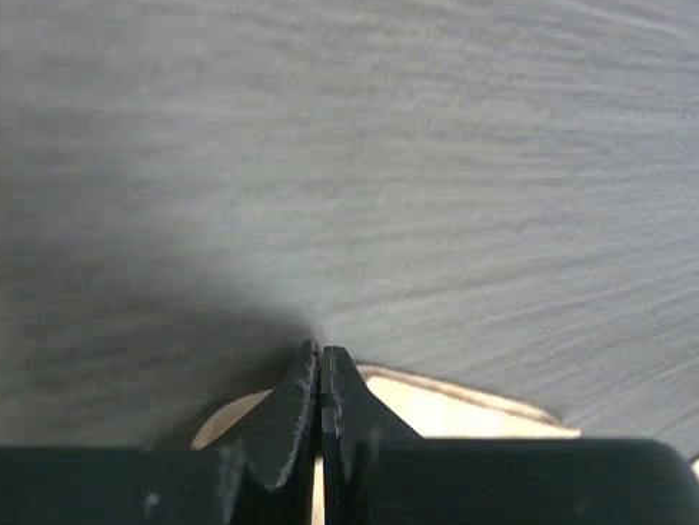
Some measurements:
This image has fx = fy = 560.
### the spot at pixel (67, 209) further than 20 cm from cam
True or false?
False.

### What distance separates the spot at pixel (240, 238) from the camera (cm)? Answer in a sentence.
In camera coordinates, the spot at pixel (240, 238) has a depth of 13.2 cm.

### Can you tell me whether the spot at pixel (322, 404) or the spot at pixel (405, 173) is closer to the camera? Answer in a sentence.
Depth-wise, of the spot at pixel (322, 404) and the spot at pixel (405, 173), the nearer is the spot at pixel (322, 404).

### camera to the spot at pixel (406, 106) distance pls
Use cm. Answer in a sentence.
By my estimate, the spot at pixel (406, 106) is 15.5 cm from the camera.

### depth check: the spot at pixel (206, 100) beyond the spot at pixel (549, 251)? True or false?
False.

